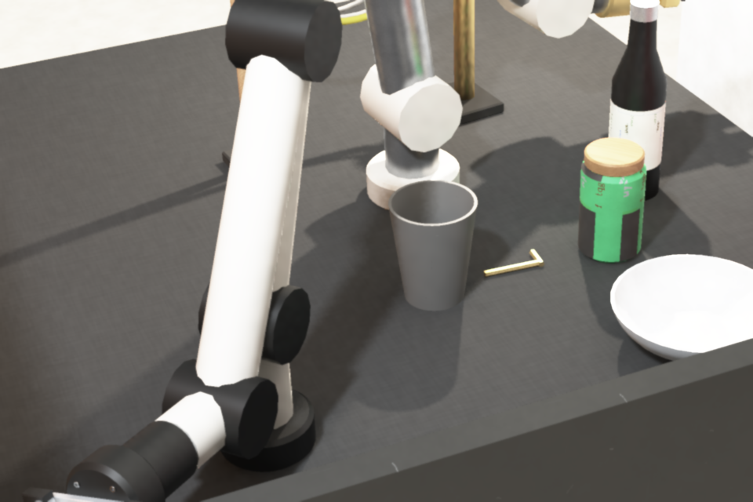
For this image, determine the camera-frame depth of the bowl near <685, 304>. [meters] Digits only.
1.44

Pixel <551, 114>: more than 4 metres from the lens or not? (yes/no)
no

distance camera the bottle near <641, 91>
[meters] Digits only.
1.55

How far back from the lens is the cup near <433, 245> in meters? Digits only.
1.40

